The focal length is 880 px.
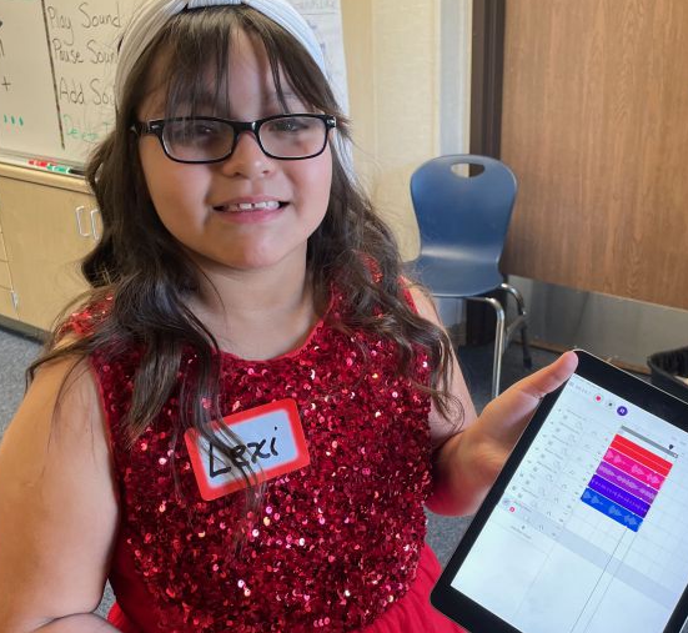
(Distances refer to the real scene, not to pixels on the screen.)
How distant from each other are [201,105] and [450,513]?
1.70ft

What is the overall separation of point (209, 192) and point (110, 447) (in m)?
0.24

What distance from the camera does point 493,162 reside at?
9.92 feet

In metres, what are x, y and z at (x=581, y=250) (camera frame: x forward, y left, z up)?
(3.17, -0.84, 0.24)

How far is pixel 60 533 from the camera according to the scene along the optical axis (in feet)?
2.39

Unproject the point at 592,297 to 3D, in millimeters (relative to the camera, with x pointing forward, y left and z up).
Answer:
(3259, -908, 68)

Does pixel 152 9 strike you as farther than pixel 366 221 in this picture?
No

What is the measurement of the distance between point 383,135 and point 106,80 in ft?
3.32

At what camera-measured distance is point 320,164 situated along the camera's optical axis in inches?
31.1

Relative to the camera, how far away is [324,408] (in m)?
0.84

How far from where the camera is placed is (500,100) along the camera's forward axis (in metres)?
3.22

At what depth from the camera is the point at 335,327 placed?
0.89 m

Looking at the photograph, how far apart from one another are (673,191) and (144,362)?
2.48m

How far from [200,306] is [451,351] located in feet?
1.00

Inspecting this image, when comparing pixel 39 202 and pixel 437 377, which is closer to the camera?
pixel 437 377

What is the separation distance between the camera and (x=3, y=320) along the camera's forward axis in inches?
151

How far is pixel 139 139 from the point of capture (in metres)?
0.77

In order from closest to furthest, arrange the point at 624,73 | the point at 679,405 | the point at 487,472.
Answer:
1. the point at 679,405
2. the point at 487,472
3. the point at 624,73

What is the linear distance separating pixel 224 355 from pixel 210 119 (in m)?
0.22

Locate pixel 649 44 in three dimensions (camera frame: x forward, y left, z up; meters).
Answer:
(2.80, -0.95, 0.85)

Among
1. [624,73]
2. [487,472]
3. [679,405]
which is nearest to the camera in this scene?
[679,405]

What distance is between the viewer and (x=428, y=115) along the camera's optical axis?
3.16 meters

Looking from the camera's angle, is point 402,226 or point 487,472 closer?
point 487,472
